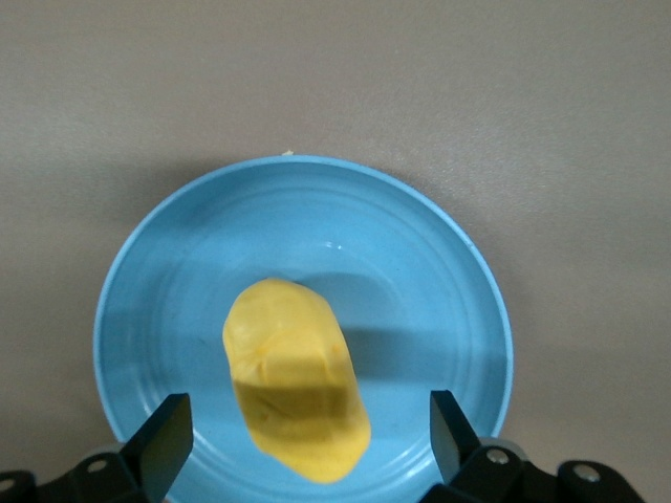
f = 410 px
Need depth of the spot at (x=473, y=263) from the camera. No need to be exact. Answer: The depth is 184 millimetres.
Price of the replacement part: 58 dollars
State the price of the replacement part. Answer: 58 dollars
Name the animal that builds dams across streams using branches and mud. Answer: The beaver
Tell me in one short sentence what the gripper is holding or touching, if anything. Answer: The gripper doesn't appear to be holding anything.
the spot at (x=253, y=449) vs the potato seen at (x=297, y=379), which is further away Answer: I think the spot at (x=253, y=449).
Depth reading at the spot at (x=435, y=19)? No need to be exact. Answer: 184 millimetres from the camera.
Does the spot at (x=309, y=208) lie beyond 100 millimetres of the camera? Reply YES or NO. Answer: YES.
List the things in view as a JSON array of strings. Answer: ["blue plate", "lumpy yellow object", "black gripper fingers", "greyish-beige surface"]
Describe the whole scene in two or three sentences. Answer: A round blue plate sits on a plain greyish-beige surface, with a smooth, lumpy yellow object lying on it. Two black gripper fingers reach in from the bottom edge of the photo, one on each side, and a shadow falls across the yellow object.
